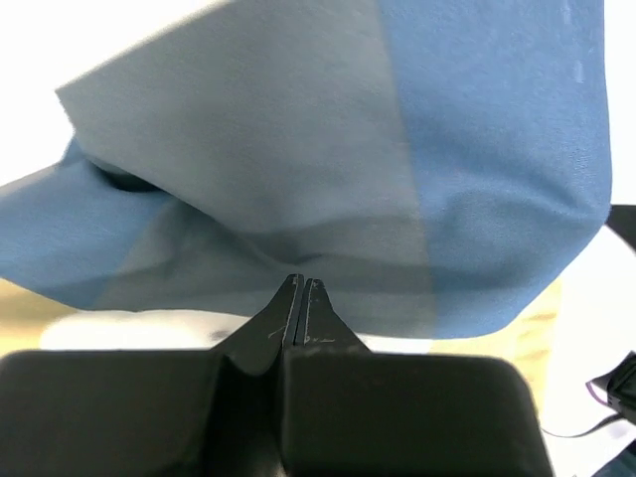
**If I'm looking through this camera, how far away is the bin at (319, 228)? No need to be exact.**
no bin in this image

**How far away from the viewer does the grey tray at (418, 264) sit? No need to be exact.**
not found

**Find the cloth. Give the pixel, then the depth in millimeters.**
(416, 169), 178 millimeters

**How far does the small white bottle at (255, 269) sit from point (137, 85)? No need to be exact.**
not visible

